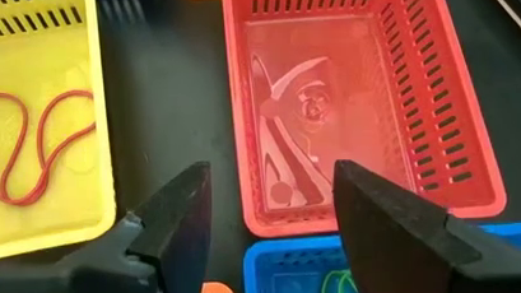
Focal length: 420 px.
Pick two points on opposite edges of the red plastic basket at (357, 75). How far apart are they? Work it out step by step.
Real span ≈ 11.5 cm
Opposite edges: (231, 92), (468, 69)
Span in pixels = √((468 − 231)² + (92 − 69)²) = 238 px
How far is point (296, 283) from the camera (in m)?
0.215
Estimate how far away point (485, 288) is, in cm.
5.1
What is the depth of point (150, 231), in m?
0.069
